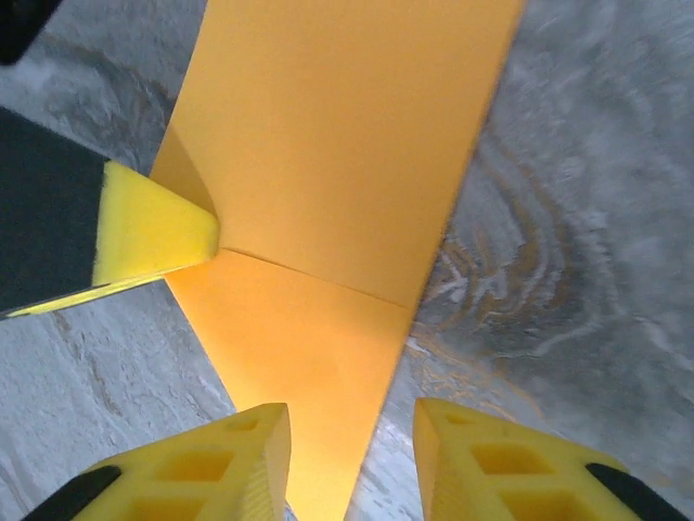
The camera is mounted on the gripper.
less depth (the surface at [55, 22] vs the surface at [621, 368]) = The surface at [621, 368]
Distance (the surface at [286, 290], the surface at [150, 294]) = 80 millimeters
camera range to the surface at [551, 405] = 119 millimeters
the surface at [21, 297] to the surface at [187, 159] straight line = 79 millimeters
